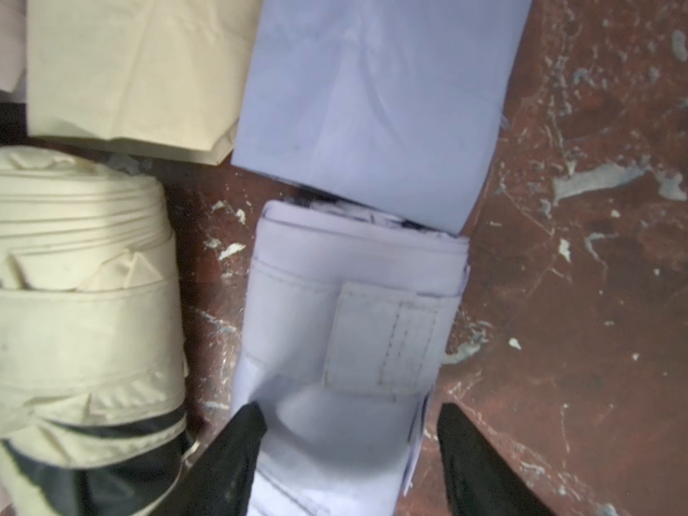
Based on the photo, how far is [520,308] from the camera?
0.119 metres

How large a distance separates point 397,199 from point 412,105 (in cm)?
2.6

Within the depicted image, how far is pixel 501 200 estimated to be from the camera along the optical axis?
0.371ft

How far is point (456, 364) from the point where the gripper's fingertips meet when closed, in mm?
55

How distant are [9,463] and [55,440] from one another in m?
0.020

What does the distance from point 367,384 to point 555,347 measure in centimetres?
8.7

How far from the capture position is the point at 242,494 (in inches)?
3.29

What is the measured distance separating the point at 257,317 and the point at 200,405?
0.073 metres

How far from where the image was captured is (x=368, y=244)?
0.266 feet

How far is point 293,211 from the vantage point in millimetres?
83

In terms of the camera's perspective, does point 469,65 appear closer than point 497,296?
Yes

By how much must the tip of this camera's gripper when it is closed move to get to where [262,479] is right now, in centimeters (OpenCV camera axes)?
(-2.8, 1.8, 0.0)

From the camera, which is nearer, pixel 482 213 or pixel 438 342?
pixel 438 342

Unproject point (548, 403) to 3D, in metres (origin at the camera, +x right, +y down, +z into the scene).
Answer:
(0.088, 0.058, 0.124)

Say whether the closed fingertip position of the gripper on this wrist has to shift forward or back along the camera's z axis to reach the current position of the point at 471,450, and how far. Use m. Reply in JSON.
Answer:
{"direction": "back", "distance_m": 0.023}

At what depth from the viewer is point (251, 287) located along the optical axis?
9.4 cm

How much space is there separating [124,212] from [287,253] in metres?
0.050

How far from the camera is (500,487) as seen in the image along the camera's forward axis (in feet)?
0.204

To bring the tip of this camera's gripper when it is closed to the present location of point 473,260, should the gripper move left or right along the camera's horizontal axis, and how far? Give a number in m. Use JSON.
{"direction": "right", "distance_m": 0.051}

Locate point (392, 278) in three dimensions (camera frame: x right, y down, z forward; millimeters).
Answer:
(14, 6, 83)

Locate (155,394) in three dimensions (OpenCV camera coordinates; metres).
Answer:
(-0.066, 0.045, 0.103)

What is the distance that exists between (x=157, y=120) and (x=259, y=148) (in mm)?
32

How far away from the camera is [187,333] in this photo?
0.424ft

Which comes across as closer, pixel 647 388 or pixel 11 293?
pixel 11 293

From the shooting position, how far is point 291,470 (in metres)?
0.093
